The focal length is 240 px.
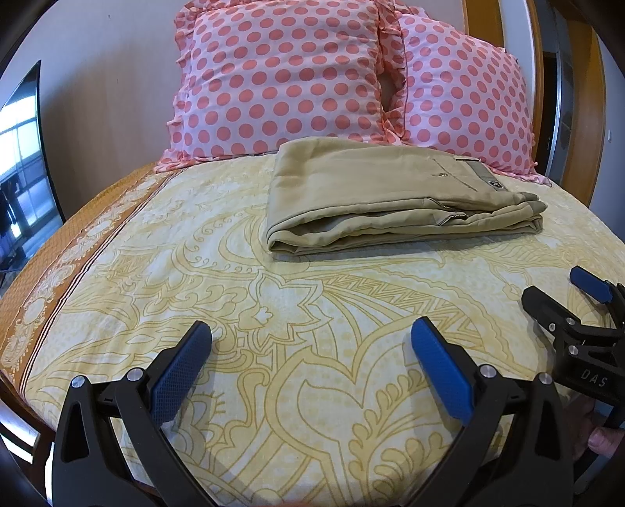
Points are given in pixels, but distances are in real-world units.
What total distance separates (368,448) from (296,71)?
49.9 centimetres

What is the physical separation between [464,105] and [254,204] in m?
0.46

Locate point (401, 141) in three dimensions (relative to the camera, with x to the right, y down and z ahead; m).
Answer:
(0.174, -0.217, 0.408)

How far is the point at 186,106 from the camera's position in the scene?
374 millimetres

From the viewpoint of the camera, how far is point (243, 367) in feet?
0.33

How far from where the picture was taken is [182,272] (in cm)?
15.3

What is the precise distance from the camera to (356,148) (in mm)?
320

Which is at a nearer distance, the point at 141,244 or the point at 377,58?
the point at 141,244

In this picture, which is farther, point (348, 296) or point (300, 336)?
point (348, 296)

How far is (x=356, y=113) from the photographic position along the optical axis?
0.39m

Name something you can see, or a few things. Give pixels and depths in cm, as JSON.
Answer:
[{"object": "yellow patterned bedspread", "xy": [274, 312], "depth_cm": 12.7}]

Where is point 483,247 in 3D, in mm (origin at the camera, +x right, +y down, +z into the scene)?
(150, -6, 171)

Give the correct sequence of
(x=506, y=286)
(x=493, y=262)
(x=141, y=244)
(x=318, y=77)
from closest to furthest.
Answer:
1. (x=506, y=286)
2. (x=493, y=262)
3. (x=141, y=244)
4. (x=318, y=77)

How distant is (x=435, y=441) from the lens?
0.07 metres

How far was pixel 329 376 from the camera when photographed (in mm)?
97

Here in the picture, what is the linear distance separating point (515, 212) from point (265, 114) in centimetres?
40.8

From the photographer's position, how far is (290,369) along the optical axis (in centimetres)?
9.9

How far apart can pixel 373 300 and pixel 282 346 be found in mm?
58
